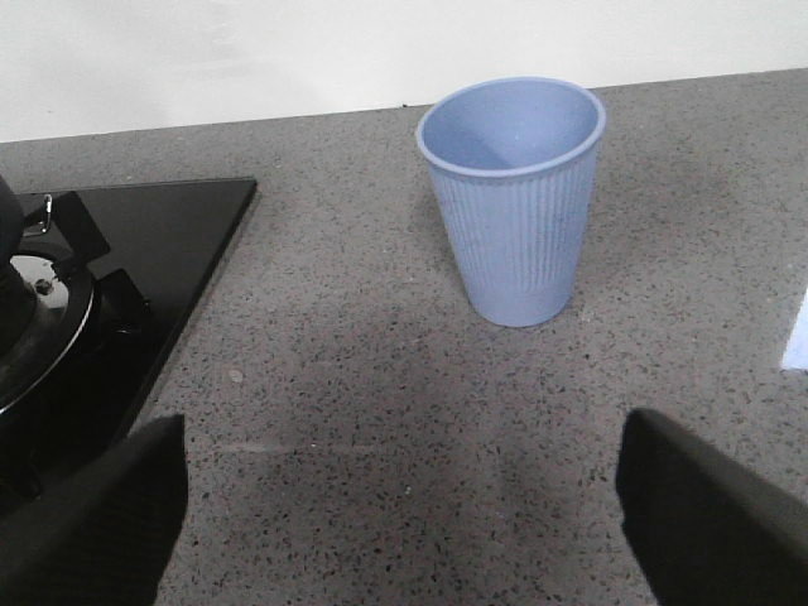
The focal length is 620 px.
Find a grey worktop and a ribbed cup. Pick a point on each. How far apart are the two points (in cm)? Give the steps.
Grey worktop: pixel (379, 418), depth ≈ 30.1 cm
Ribbed cup: pixel (511, 203), depth ≈ 25.3 cm
Difference in the image plane ≈ 11.3 cm
Depth difference = 30.1 − 25.3 = 4.8 cm
Total distance = √(difference in the image plane² + depth difference²) = √(11.3² + 4.8²) = 12.3 cm
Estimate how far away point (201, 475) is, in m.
0.30
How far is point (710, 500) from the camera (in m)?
0.08
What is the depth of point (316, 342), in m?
0.34
